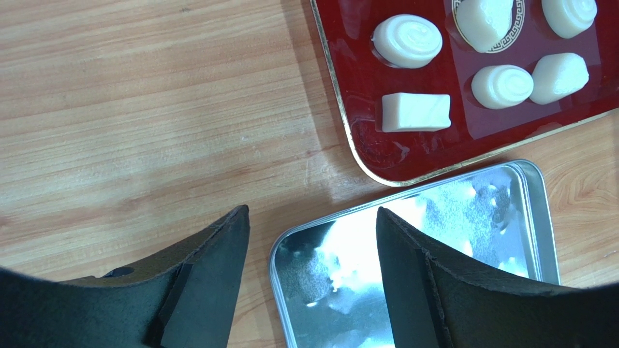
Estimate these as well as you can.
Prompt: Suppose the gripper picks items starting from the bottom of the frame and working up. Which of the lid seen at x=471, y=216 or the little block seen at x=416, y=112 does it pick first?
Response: The lid

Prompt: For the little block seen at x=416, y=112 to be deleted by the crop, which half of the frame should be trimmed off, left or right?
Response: Right

